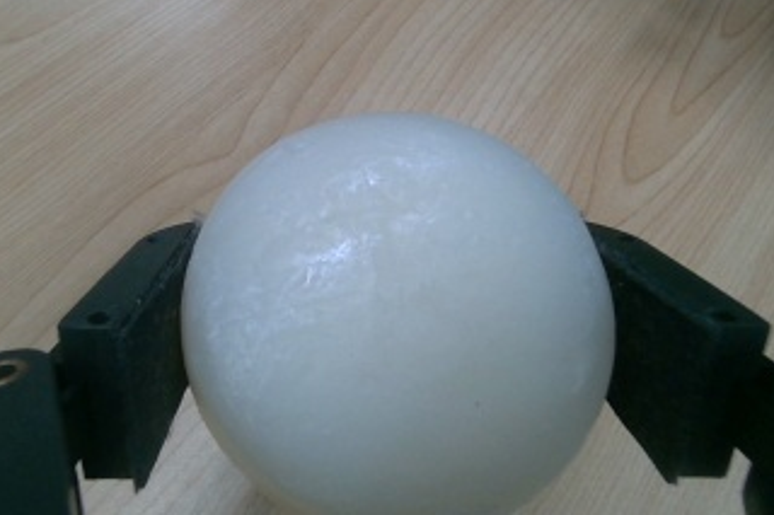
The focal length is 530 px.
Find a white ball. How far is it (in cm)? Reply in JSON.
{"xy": [397, 313], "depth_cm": 6.6}
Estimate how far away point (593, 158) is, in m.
0.188
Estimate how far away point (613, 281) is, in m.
0.083
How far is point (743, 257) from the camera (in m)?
0.171
